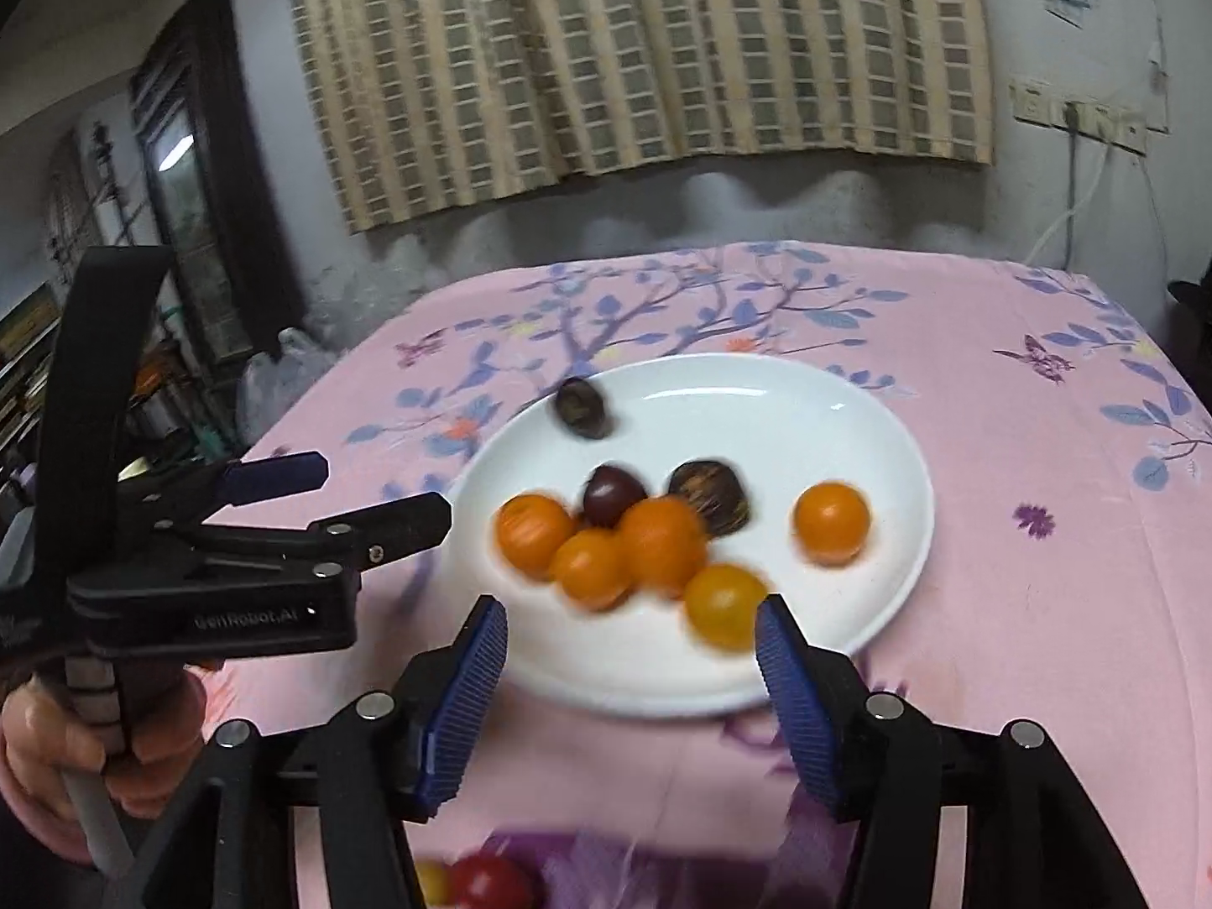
Does the part of the white plate @ [882, 441] lie within pixel columns 0 to width / 2?
No
If the large orange @ [661, 544] and the dark round fruit @ [580, 407] swapped places, would the large orange @ [661, 544] end up closer to the camera than it is now?
No
If the image were rotated a full 360 degrees, which side would the white plate @ [882, 441] be on, right or left?
Right
Suppose one were moved onto the camera's line of sight to the other, both keeping their distances. Which of the large orange @ [661, 544] or the dark round fruit @ [580, 407] would do the blocking?
The large orange
